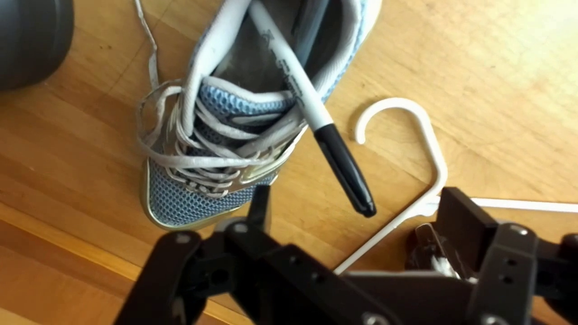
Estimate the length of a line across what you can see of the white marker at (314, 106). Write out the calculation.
Real span ≈ 1.2 cm
Opposite edges: (302, 113), (322, 103)
Span in the image = sqrt((322 - 302)^2 + (113 - 103)^2) = 22 px
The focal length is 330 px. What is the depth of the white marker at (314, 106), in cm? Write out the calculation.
Distance = focal length * real span / span in the image = 330 * 1.2 / 22 = 18.0 cm
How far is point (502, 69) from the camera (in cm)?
25.1
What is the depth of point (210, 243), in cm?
11.6
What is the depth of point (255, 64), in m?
0.193
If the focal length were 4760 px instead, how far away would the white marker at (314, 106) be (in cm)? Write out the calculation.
Distance = focal length * real span / span in the image = 4760 * 1.2 / 22 = 259.6 cm
